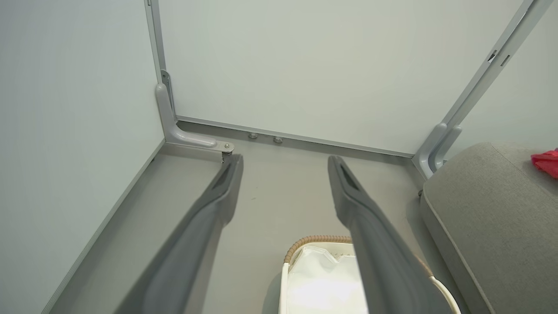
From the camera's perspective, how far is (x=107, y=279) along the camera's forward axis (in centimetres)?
41.2

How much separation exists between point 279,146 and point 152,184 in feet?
1.422

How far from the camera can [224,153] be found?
0.662 meters

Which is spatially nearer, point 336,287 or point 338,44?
point 336,287

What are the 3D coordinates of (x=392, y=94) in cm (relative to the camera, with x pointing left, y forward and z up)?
(-35.7, 66.8, 17.6)

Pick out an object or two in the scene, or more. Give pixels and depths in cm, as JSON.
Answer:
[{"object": "basket", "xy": [316, 240], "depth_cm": 41.3}]

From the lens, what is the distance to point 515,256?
1.202 feet

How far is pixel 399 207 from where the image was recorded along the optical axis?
68.5 centimetres

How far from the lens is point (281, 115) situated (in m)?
0.714

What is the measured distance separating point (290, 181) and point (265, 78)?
32.7cm

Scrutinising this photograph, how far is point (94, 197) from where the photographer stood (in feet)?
1.259

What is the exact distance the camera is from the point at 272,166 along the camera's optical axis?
2.396 feet

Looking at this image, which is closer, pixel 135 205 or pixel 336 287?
pixel 336 287

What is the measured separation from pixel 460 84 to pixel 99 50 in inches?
35.65

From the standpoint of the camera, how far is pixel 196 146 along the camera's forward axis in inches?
24.94

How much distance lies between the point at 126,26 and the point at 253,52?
0.300m

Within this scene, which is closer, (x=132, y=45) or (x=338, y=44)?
(x=132, y=45)

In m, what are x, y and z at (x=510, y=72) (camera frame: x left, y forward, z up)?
(-0.703, 0.613, 0.239)
